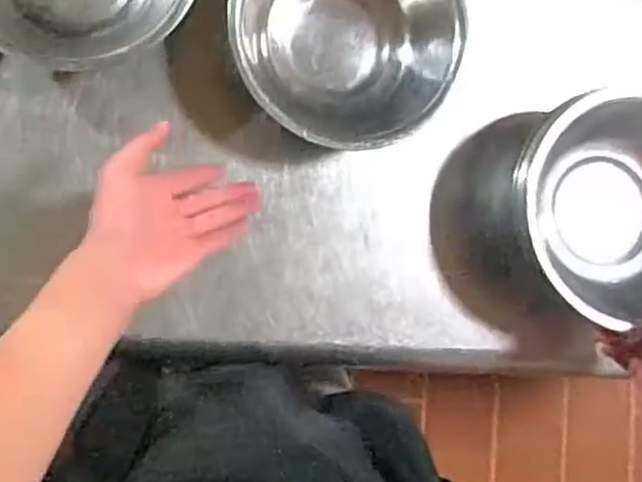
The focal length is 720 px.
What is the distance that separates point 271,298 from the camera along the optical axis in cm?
61.0

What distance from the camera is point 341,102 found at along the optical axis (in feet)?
2.056

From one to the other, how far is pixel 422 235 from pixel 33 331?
1.111 ft

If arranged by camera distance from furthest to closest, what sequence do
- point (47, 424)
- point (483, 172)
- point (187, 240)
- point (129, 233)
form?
point (483, 172), point (187, 240), point (129, 233), point (47, 424)

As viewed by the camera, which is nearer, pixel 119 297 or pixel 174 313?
pixel 119 297

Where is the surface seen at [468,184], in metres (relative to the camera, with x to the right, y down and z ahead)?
(0.137, -0.055, 0.689)

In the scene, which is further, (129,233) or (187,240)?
(187,240)

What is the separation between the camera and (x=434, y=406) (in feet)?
2.576

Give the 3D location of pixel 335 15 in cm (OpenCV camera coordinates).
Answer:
(1.2, -19.7, 60.9)

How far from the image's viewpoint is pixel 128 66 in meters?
0.566

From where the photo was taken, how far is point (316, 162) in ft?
2.014

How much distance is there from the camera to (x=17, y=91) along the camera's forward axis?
0.542 metres

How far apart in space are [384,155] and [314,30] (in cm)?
12.3

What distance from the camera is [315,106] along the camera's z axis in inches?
24.51

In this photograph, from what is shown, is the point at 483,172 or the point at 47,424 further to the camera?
the point at 483,172

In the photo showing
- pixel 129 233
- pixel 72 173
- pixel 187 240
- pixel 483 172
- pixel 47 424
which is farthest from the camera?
pixel 483 172

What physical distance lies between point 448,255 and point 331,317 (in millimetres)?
152

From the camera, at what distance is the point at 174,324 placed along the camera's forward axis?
1.882 feet

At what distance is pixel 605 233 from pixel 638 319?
0.283ft

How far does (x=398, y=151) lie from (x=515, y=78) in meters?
0.187

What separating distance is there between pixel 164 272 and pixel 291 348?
172 millimetres

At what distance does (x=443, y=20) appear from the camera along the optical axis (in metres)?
0.589

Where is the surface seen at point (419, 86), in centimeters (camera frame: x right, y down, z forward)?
(8.3, -13.4, 61.4)
